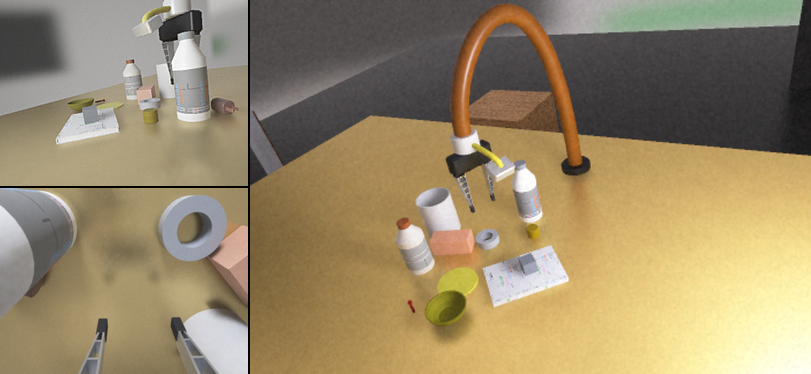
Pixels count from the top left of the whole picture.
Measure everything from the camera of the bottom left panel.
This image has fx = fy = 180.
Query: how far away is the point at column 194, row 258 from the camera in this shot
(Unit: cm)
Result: 17.5 cm
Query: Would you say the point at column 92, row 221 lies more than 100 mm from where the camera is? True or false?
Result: True
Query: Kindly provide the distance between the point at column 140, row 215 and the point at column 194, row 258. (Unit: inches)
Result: 2.7 in
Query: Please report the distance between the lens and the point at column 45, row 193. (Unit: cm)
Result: 15.0 cm
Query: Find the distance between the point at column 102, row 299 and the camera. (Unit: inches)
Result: 8.4 in
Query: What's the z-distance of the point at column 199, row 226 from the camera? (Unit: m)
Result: 0.180 m
